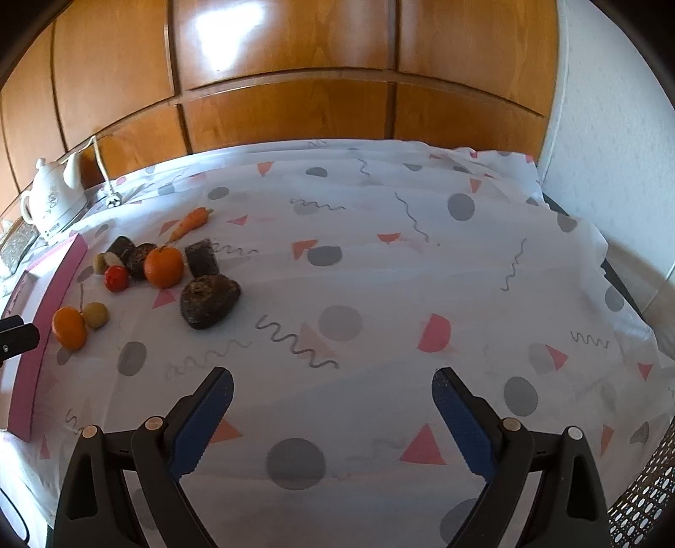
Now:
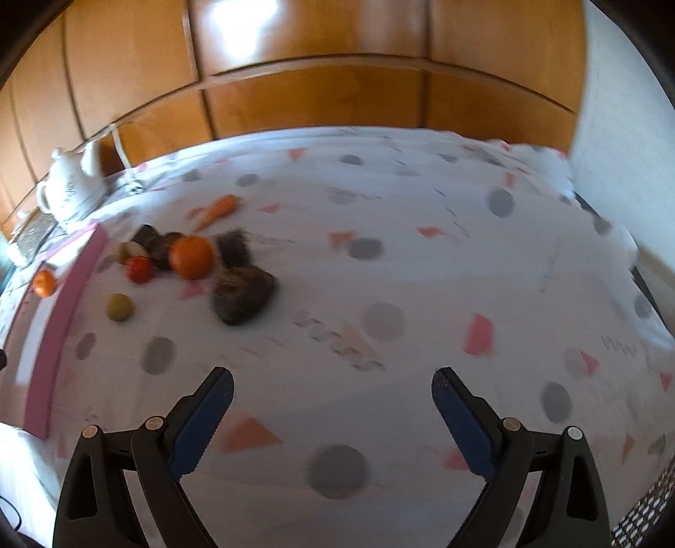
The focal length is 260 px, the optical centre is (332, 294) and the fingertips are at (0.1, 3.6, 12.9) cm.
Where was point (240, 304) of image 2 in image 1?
[207, 310]
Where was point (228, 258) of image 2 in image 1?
[197, 267]
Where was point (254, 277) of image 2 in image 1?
[221, 285]
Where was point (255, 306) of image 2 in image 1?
[221, 311]
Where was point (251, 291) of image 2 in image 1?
[218, 298]
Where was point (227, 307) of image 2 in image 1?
[195, 312]
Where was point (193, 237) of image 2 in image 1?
[167, 248]
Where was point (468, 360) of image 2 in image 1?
[426, 357]
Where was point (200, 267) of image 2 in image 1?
[172, 276]
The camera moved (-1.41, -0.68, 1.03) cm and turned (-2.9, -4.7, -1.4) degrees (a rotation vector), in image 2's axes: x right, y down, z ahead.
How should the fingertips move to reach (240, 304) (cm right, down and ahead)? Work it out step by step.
Match in image 1: (207, 310)
Lens distortion: too large to triangulate
Depth ≈ 16.2 cm
Right of the camera ≈ -6.0 cm
Down from the camera ≈ 0.6 cm
Offset = (right, down, depth) - fingertips = (-6.0, 0.6, 16.2) - (0.1, 3.6, 12.9) = (-6.1, -3.0, 3.3) cm
Between the fingers? no
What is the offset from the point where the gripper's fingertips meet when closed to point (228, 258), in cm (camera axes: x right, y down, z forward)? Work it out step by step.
Match in image 1: (197, 267)
Lens distortion: too large to triangulate
Depth ≈ 19.2 cm
Right of the camera ≈ -8.1 cm
Down from the camera ≈ -2.8 cm
Offset = (right, down, depth) - fingertips = (-8.1, -2.8, 19.2) - (0.1, 3.6, 12.9) = (-8.2, -6.4, 6.3) cm
Between the fingers? no
